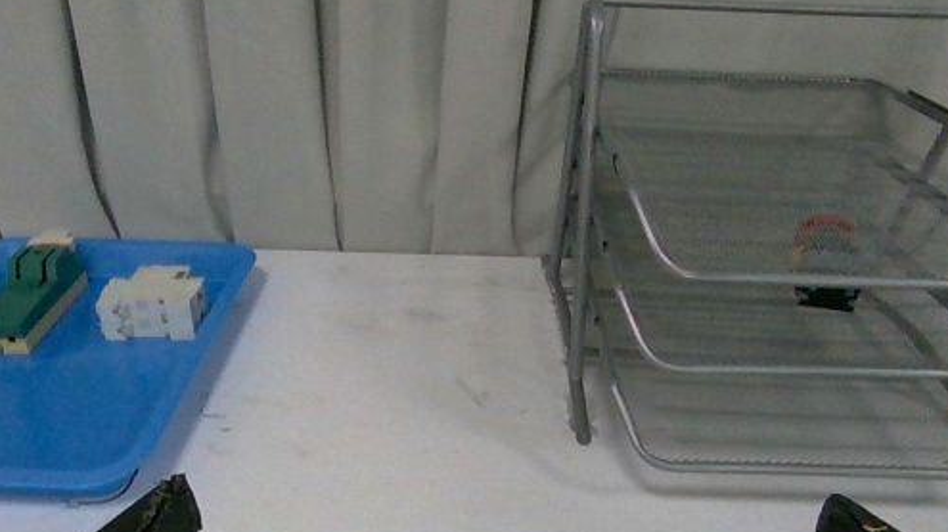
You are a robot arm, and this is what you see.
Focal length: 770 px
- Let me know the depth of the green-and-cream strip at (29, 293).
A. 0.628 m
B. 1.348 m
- A
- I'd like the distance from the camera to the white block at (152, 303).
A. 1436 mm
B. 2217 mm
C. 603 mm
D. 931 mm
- C
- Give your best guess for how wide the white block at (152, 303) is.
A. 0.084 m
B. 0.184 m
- A
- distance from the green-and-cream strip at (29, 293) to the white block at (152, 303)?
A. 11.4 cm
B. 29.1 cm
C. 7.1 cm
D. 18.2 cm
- A
